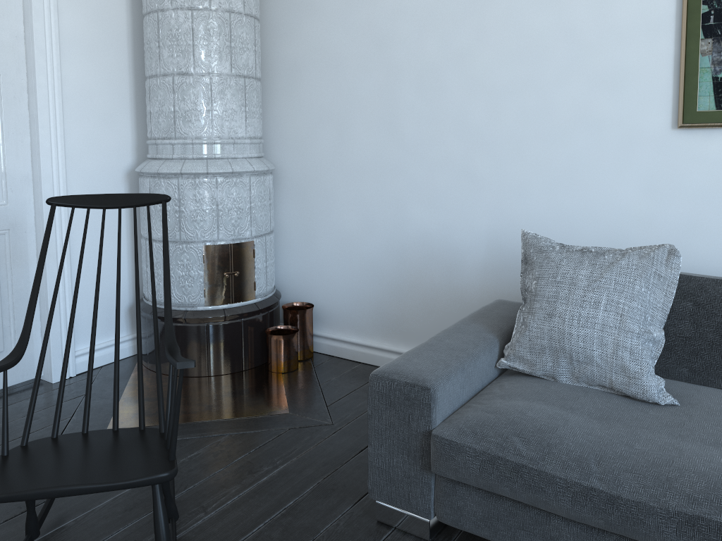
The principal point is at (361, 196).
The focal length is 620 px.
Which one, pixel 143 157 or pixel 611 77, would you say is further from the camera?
pixel 143 157

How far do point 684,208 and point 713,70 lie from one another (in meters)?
0.53

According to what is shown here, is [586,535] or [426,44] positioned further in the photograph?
[426,44]

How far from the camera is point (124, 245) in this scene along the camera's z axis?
11.1 ft

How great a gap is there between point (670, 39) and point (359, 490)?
2.01m

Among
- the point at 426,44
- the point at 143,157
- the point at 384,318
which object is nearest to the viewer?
the point at 426,44

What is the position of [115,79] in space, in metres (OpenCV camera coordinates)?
(-1.30, -0.62, 3.29)

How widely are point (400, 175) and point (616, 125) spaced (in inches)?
40.8

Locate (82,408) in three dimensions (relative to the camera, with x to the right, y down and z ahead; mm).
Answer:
(-1235, 941, 2757)

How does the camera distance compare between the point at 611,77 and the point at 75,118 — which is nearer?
the point at 611,77

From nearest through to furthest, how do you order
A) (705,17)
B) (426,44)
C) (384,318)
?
(705,17) < (426,44) < (384,318)

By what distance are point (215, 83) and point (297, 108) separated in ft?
1.69

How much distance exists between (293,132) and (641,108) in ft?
5.87

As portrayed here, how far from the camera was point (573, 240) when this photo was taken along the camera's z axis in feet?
8.68

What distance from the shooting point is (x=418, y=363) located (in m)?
1.91

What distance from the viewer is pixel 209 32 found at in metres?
3.04

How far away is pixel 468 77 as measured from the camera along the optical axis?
2850 millimetres

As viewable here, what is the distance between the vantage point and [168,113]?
309cm

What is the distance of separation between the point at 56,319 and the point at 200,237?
2.65ft

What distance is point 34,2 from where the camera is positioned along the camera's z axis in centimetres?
288

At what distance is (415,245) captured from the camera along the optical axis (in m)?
3.08

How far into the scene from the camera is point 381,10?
121 inches

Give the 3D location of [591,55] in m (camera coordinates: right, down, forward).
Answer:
(0.94, -0.58, 2.54)
